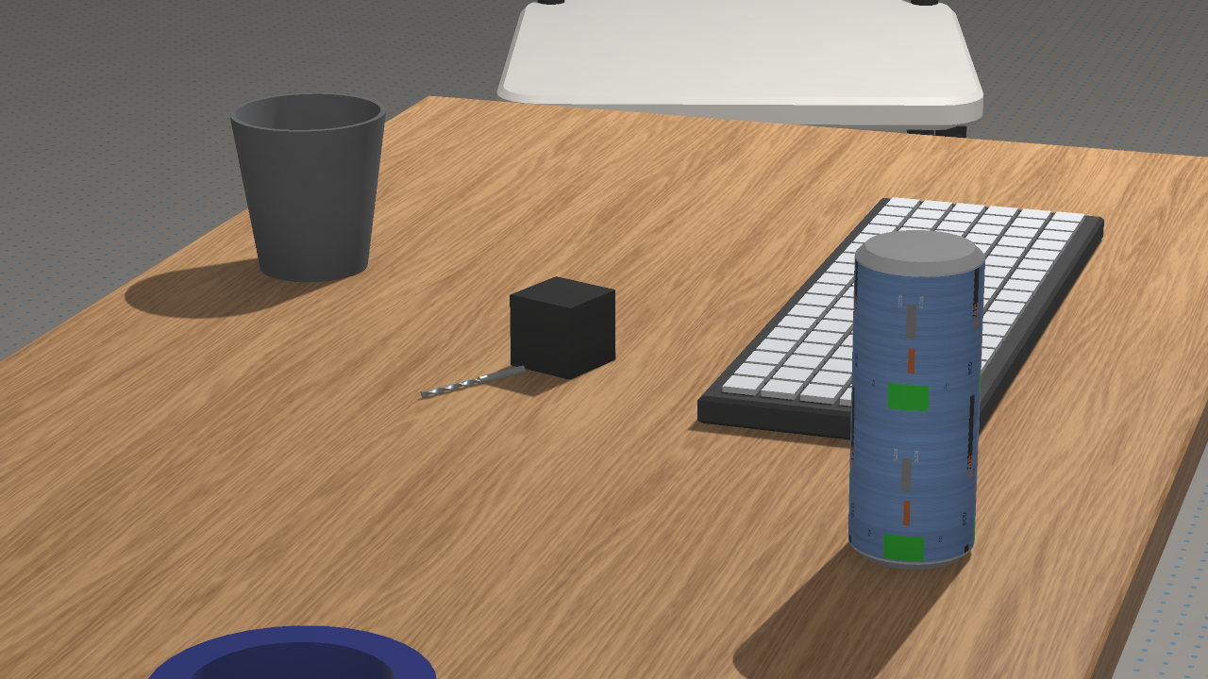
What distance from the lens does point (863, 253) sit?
1198 millimetres

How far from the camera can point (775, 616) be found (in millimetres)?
1180

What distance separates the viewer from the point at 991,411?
1.393m

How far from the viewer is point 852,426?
1.223 m

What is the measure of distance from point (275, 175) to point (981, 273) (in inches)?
20.01

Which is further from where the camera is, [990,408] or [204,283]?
[204,283]

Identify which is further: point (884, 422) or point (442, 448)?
point (442, 448)

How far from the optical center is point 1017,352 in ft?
4.748

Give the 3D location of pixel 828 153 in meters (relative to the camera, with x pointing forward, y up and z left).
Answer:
(1.850, 0.117, -0.141)

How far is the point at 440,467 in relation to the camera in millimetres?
1338

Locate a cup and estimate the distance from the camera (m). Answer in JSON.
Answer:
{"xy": [310, 181], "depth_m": 1.575}

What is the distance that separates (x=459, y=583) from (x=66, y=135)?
320.8 centimetres

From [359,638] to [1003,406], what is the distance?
0.424 m

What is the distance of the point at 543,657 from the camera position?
1144 mm

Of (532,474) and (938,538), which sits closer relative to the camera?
(938,538)

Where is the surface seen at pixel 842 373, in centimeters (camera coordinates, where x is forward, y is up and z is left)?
(140.5, -1.6, -11.4)

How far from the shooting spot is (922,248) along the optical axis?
1198 millimetres

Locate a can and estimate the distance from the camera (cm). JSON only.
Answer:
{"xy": [915, 398], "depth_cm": 119.5}

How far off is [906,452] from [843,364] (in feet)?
0.713
